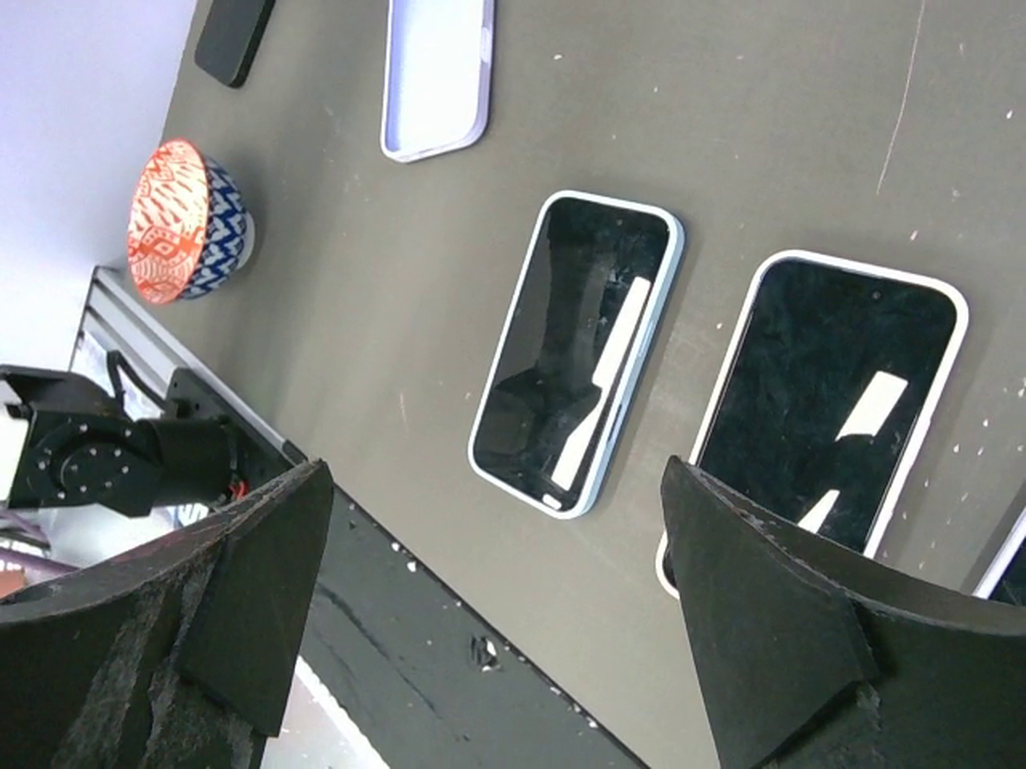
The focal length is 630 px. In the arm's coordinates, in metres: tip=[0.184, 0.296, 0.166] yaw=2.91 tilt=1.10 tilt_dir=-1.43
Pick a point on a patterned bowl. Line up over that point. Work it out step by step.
Patterned bowl: pixel (189, 225)
Where the gripper would land: (705, 467)
Offset right in the image ≈ -0.356 m
Offset up in the image ≈ 0.171 m
Image right, in the arm's axes = (cos(yaw), sin(yaw)) = (cos(2.91), sin(2.91)) = (-0.973, 0.230)
Image up, in the arm's axes = (-sin(yaw), cos(yaw)) = (-0.230, -0.973)
Move = offset right · image right + offset up · image up = -0.356 · (-0.973, 0.230) + 0.171 · (-0.230, -0.973) = (0.307, -0.248) m
Goal = tip + move = (0.184, 0.296) + (0.307, -0.248) = (0.491, 0.048) m
Distance to move = √(0.307² + (-0.248)²) = 0.395 m
Lined up before moving (within 0.02 m)? 0.395 ≥ 0.02, so no
